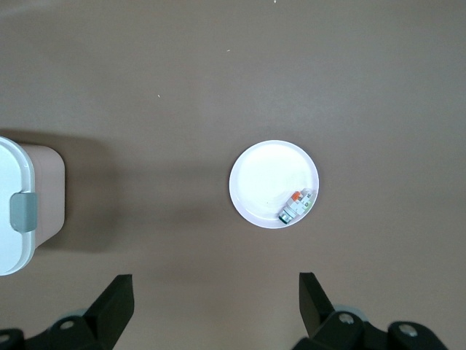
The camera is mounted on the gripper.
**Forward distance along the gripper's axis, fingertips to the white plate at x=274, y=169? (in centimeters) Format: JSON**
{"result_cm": 43.1}

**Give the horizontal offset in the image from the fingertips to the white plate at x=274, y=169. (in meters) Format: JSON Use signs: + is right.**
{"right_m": 0.097}

